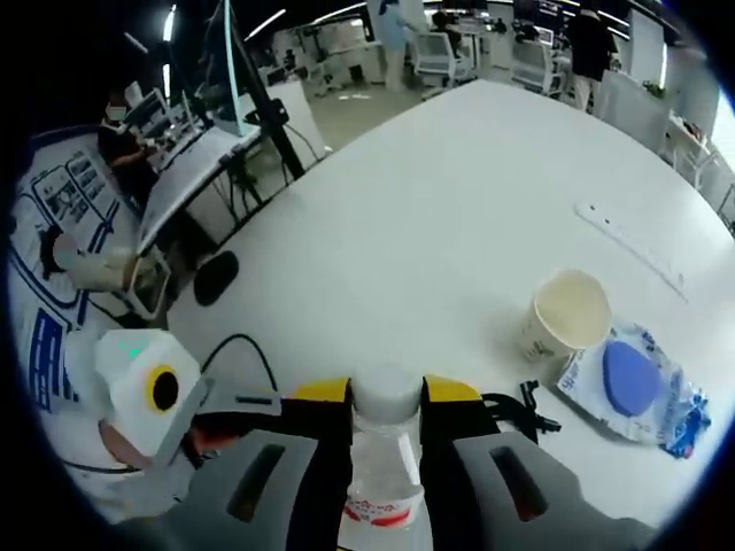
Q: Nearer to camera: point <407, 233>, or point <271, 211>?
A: Point <407, 233>.
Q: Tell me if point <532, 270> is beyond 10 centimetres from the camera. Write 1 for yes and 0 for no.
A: 1
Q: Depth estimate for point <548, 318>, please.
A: 16.5 centimetres.
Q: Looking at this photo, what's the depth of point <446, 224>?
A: 30.1 centimetres.
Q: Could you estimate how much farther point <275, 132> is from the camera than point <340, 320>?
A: 16.7 centimetres.
